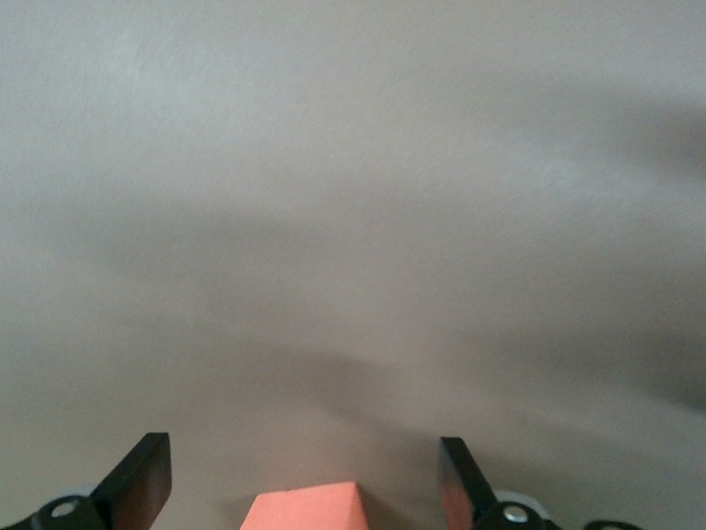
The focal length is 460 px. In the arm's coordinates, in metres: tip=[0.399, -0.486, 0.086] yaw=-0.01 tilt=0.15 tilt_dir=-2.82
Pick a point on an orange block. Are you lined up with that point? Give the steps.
Orange block: at (310, 525)
Where the gripper would land: (339, 375)
Gap right in the image ≈ -0.011 m
Gap up in the image ≈ -0.070 m
Image right, in the arm's axes = (cos(yaw), sin(yaw)) = (cos(-0.01), sin(-0.01)) = (1.000, -0.010)
Image up, in the arm's axes = (-sin(yaw), cos(yaw)) = (0.010, 1.000)
Move = gap right * image right + gap up * image up = -0.011 * (1.000, -0.010) + (-0.070) * (0.010, 1.000) = (-0.012, -0.070) m
New position = tip + move = (0.399, -0.486) + (-0.012, -0.070) = (0.387, -0.556) m
Length of the move = sqrt((-0.012)^2 + (-0.070)^2) = 0.071 m
Lined up (within 0.02 m)? 0.071 >= 0.02, so no
